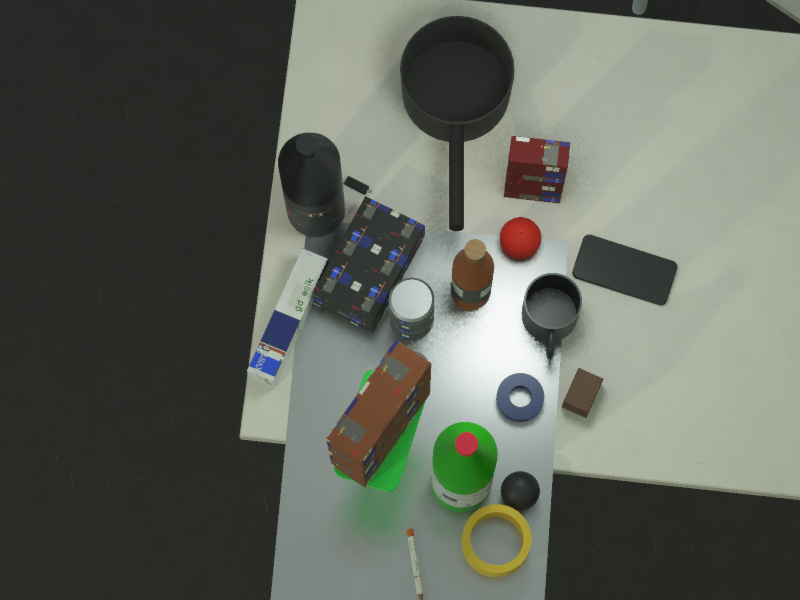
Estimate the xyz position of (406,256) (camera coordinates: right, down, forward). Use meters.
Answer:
(0.010, -0.064, 3.256)

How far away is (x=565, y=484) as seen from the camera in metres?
4.172

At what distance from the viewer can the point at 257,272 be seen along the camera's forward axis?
4.275 meters

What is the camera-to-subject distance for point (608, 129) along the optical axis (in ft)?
11.048

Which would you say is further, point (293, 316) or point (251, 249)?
point (251, 249)

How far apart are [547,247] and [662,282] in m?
0.179

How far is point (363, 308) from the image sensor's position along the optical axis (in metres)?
3.237

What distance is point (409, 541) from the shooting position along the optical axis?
3.207 metres

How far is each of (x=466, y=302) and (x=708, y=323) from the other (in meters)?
0.363

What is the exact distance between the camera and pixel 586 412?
3224mm

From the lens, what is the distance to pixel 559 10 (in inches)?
134.43

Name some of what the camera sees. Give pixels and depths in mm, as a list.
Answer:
- box [368,264]: 3253 mm

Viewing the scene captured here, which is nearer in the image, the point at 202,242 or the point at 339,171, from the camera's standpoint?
the point at 339,171

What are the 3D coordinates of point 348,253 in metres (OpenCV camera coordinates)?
(-0.076, -0.068, 3.257)

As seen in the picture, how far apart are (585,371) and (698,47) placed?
0.549 metres

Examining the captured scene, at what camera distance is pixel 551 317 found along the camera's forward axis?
10.798 feet

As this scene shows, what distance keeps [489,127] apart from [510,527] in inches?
23.75

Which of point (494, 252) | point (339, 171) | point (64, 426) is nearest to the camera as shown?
point (339, 171)
